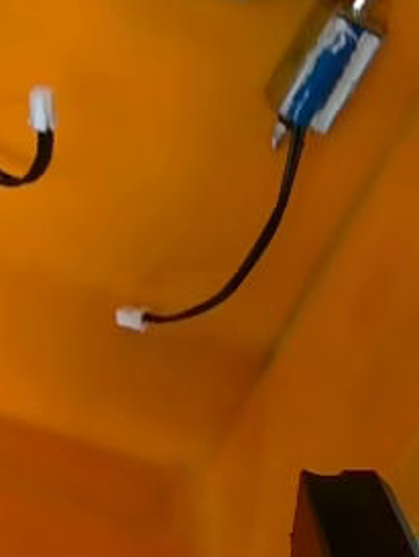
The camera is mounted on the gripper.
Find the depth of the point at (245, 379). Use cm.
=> 25.5 cm.
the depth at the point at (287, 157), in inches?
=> 7.8 in.
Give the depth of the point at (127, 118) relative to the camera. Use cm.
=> 20.4 cm.
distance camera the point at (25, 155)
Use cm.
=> 20.7 cm.
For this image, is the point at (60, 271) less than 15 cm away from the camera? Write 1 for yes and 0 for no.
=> 0
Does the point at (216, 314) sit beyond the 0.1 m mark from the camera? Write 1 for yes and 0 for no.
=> 1
